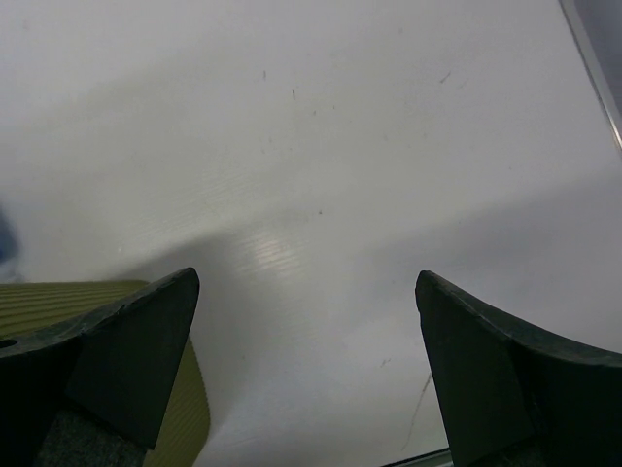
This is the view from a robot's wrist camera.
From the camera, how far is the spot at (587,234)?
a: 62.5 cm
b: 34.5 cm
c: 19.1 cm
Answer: b: 34.5 cm
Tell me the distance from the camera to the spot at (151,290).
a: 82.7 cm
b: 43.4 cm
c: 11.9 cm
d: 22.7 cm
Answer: c: 11.9 cm
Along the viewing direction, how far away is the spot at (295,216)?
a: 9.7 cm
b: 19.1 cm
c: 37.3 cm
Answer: c: 37.3 cm
